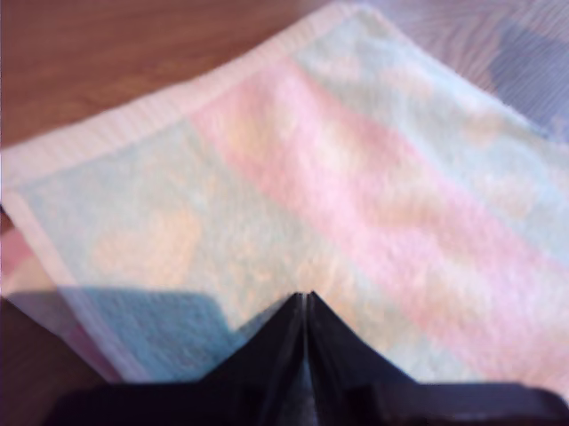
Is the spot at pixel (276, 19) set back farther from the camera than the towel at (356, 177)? Yes
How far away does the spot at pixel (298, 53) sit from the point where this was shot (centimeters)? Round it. 23 cm or so.
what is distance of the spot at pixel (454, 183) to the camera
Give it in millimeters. It's roughly 201 mm from the lens.
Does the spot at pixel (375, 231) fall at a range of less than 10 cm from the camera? No
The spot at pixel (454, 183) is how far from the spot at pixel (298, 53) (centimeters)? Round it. Looks like 11 cm.
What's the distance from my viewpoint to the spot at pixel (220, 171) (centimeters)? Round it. The camera is 18 cm from the spot at pixel (220, 171).
